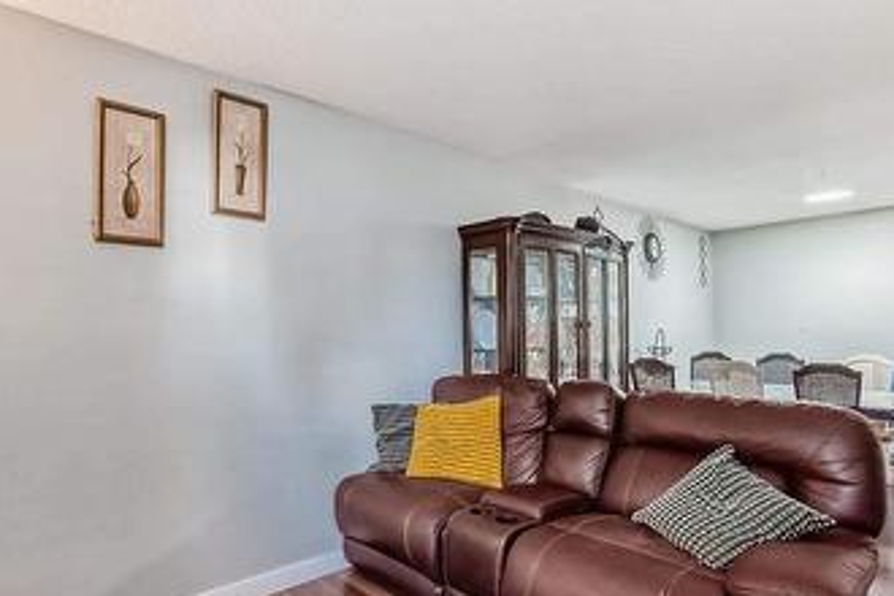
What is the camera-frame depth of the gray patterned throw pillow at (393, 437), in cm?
294.9
